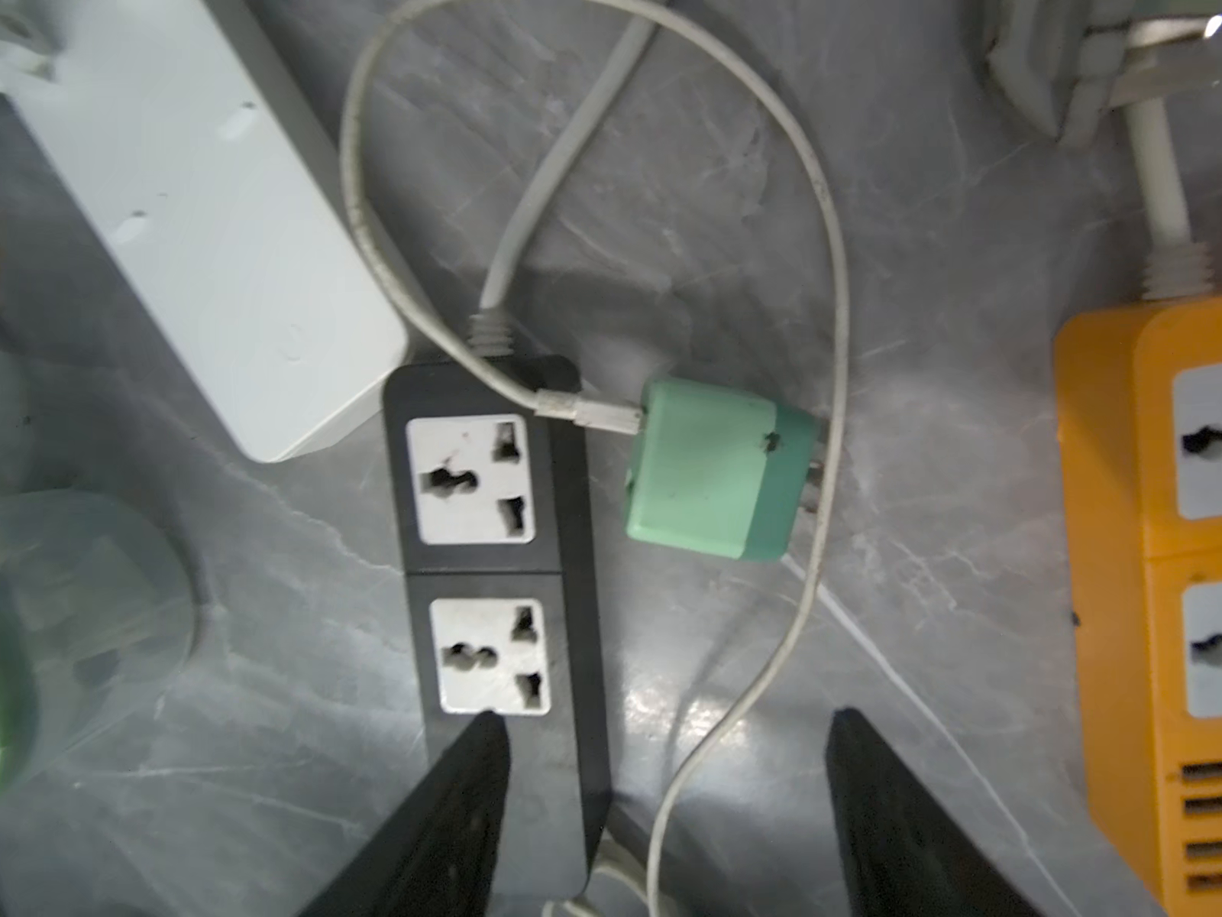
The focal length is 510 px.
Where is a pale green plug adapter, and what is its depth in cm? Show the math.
Pixel: (724, 447)
Edges: (633, 454), (803, 488)
Apparent span = √((803 - 633)² + (488 - 454)²) = 173 px
Physical span ≈ 4.7 cm
Distance from the camera = focal length · physical span / apparent span = 510 · 4.7 / 173 = 13.9 cm
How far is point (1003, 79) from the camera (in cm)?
13.0
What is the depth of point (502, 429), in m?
0.146
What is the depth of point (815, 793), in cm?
18.0
